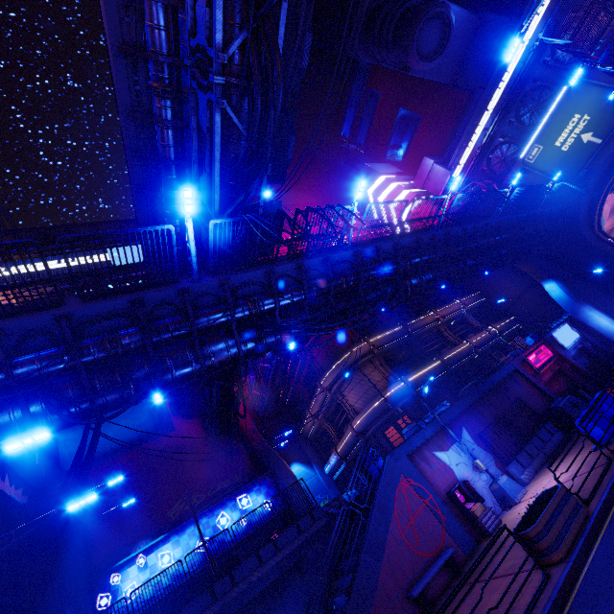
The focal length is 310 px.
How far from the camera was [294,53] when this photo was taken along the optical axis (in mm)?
7594

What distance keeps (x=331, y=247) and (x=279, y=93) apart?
284 inches

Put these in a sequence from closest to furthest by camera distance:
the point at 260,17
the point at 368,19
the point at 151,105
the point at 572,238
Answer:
the point at 260,17
the point at 151,105
the point at 572,238
the point at 368,19

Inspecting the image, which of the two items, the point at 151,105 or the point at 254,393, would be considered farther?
the point at 254,393

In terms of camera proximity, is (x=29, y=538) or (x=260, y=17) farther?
(x=29, y=538)

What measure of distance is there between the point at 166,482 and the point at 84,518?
527 cm

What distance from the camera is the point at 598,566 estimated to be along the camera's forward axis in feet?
22.7

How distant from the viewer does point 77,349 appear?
350 inches

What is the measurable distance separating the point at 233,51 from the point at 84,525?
1124 inches

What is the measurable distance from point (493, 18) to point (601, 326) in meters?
41.2

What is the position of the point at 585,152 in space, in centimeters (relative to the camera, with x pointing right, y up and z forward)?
(2559, 1423, 2819)

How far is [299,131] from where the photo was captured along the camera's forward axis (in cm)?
7044

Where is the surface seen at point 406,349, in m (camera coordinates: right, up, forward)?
(9.64, -4.14, 29.80)

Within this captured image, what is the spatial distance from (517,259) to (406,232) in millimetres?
16455

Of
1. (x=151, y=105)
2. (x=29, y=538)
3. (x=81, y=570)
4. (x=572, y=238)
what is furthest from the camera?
(x=572, y=238)

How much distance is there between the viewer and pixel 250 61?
9.30 meters

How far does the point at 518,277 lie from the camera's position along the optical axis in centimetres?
3512

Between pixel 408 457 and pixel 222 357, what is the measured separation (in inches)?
415

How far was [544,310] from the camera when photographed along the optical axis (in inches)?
1305

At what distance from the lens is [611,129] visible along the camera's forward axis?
2653 centimetres

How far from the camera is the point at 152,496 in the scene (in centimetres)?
2297

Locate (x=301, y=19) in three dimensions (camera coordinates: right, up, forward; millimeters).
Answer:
(-122, 6665, 7121)

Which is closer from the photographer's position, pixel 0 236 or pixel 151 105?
pixel 151 105
